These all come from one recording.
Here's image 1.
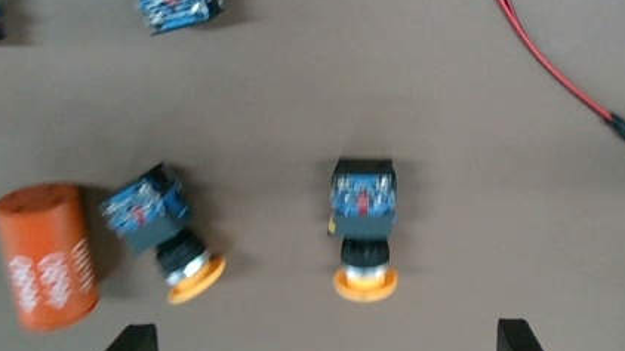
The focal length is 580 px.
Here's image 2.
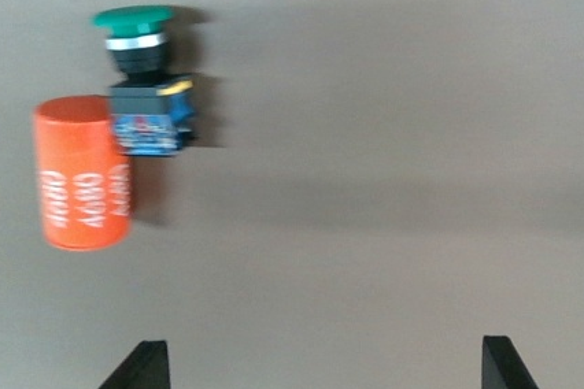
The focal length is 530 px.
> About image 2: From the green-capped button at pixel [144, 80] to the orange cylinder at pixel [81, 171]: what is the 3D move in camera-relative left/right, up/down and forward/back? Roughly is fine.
Left 38 mm, down 49 mm, forward 8 mm.
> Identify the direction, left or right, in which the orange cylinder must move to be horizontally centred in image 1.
Right.
